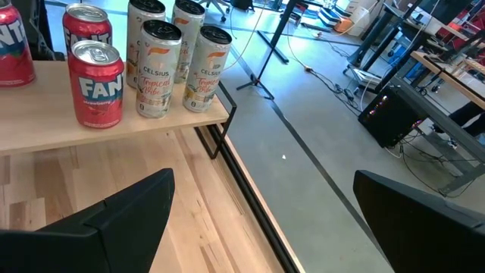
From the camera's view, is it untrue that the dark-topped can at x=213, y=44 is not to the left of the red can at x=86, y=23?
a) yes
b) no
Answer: b
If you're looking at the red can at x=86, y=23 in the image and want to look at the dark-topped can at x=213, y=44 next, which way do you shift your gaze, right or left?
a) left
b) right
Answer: b
